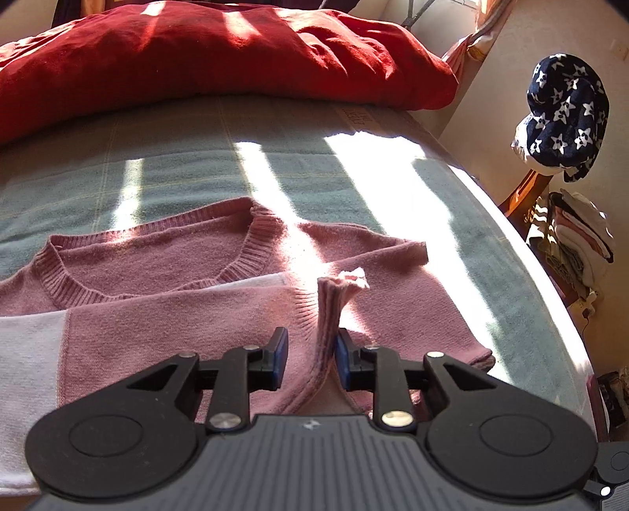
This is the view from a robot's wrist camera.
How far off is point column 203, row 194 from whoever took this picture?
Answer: Maybe 26.8 cm.
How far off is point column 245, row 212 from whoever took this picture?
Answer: Maybe 24.6 cm.
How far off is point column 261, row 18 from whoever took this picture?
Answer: Maybe 40.4 cm.
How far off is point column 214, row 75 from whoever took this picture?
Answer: Maybe 35.0 cm.
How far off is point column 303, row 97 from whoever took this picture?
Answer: Maybe 45.1 cm.
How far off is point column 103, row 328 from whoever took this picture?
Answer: Maybe 16.0 cm.
